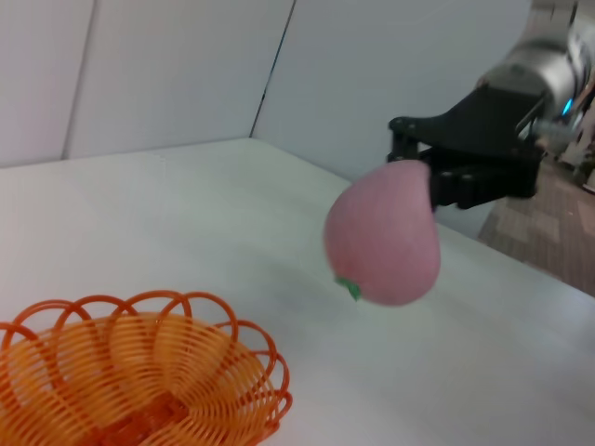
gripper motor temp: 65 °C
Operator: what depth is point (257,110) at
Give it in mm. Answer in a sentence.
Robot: The depth is 880 millimetres.
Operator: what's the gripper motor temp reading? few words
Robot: 65 °C
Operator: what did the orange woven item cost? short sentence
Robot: The photo doesn't show what it cost.
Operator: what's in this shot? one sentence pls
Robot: A robot gripper is near a pink, peach-like object above a white table, with an orange woven container at the lower left.
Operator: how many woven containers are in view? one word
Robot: One
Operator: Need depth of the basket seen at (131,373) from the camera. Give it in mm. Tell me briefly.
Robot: Somewhere near 299 millimetres.
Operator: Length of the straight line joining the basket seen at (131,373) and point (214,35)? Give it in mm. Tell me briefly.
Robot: Around 490 millimetres.
